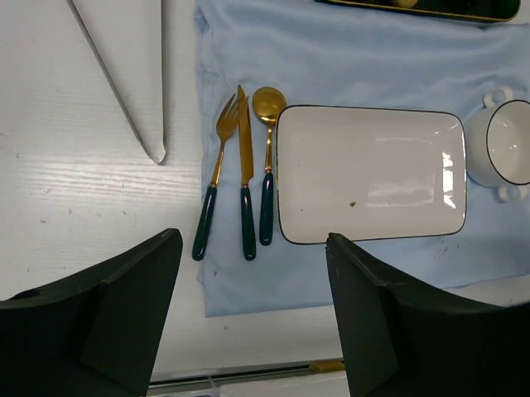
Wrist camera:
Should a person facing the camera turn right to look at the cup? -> no
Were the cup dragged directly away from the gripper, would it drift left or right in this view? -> right
